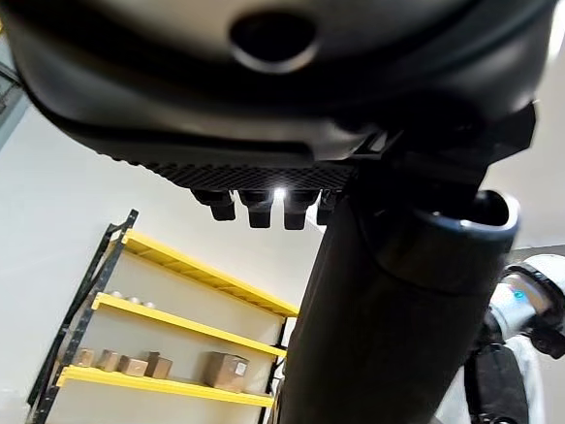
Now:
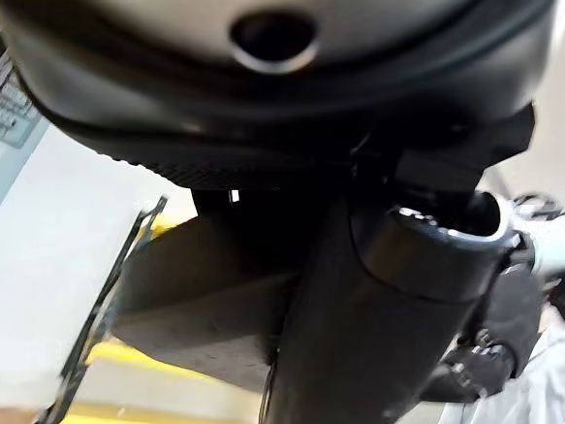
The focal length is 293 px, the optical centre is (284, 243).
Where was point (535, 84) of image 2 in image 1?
on the gripper
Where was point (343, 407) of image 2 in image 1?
on the gripper
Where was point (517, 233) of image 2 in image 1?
hidden
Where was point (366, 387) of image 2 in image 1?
on the gripper
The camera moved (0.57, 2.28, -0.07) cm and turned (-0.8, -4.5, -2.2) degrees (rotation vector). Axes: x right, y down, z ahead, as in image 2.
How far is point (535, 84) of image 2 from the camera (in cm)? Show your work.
Match in image 1: it moves with the camera, so can't triangulate
Estimated depth: about 5.5 cm
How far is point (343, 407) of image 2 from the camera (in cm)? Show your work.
Match in image 1: it moves with the camera, so can't triangulate
Estimated depth: about 9.7 cm
